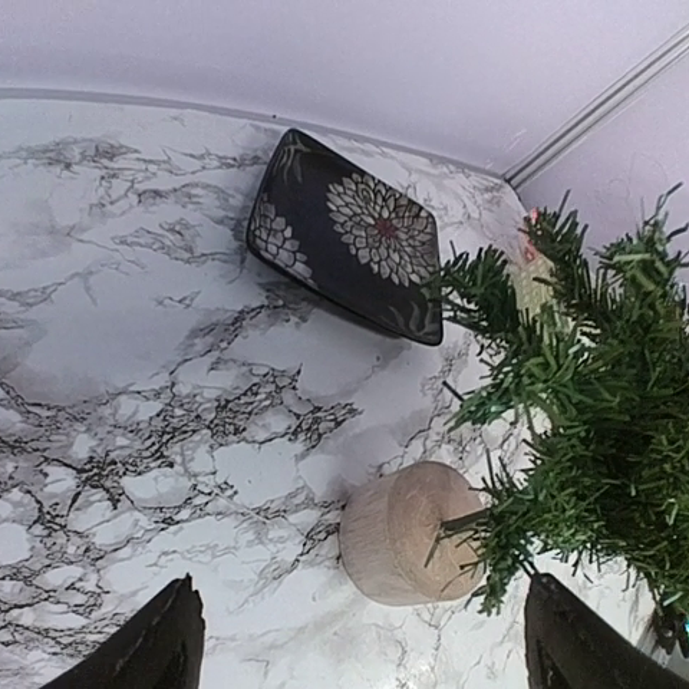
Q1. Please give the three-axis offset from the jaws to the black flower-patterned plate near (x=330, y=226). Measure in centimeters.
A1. left: 2.7 centimeters / up: 1.3 centimeters / forward: 38.0 centimeters

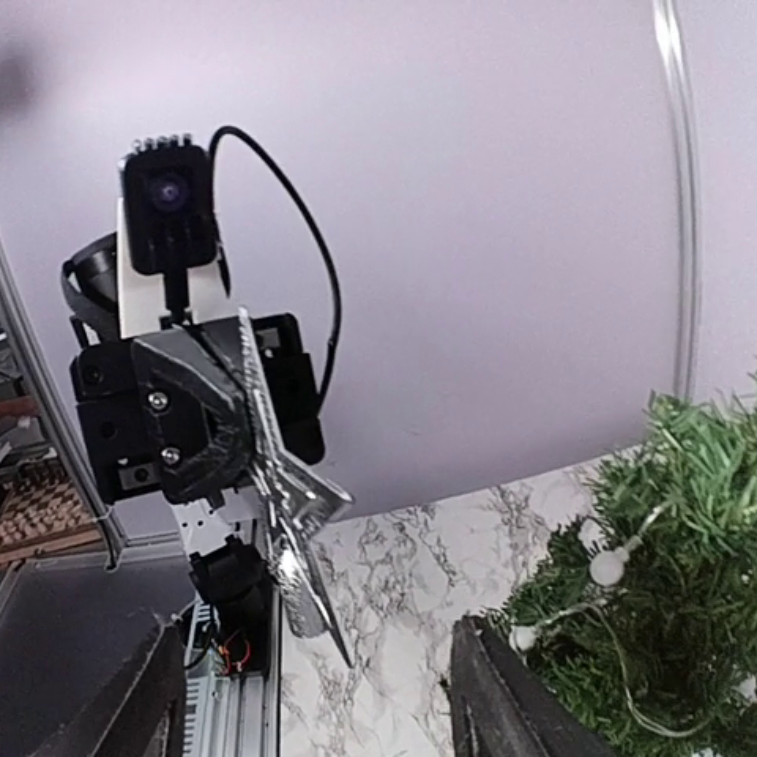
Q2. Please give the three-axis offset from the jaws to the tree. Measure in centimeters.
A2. right: 17.8 centimeters / down: 12.5 centimeters / forward: 5.9 centimeters

